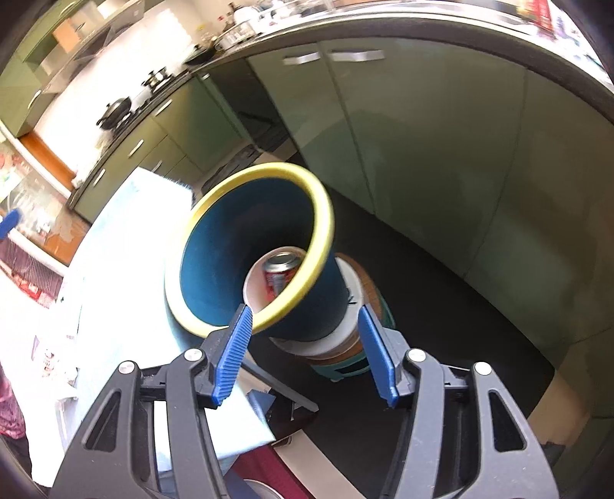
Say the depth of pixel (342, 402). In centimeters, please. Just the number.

66.7

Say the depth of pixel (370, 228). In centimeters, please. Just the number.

93.0

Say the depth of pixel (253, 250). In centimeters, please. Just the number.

39.3

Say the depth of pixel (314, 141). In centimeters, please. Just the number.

77.3

